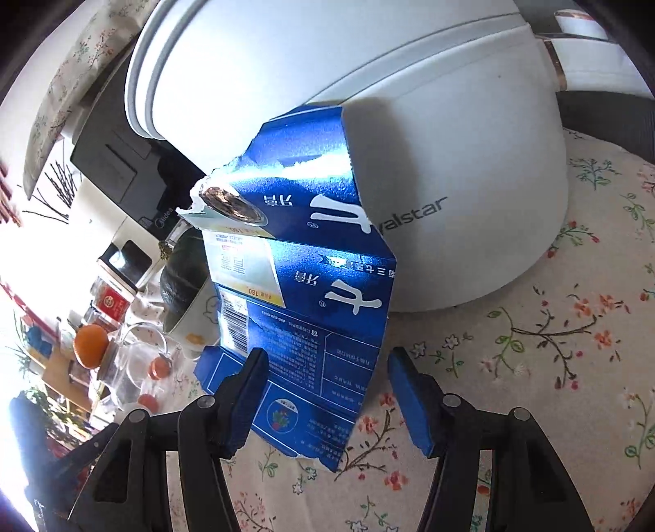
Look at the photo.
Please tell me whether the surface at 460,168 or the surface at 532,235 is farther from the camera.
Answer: Given the surface at 460,168 and the surface at 532,235, the farther one from the lens is the surface at 532,235.
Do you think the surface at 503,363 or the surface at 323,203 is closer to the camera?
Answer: Of the surface at 503,363 and the surface at 323,203, the shallower in depth is the surface at 323,203.
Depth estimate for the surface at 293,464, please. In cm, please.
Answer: Looking through the camera, the surface at 293,464 is about 12.8 centimetres away.
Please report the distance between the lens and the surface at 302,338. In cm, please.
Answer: The surface at 302,338 is at a depth of 12.3 centimetres.
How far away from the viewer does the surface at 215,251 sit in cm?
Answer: In camera coordinates, the surface at 215,251 has a depth of 13.3 centimetres.
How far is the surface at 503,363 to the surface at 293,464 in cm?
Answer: The 3D distance between the surface at 503,363 and the surface at 293,464 comes to 13.2 centimetres.
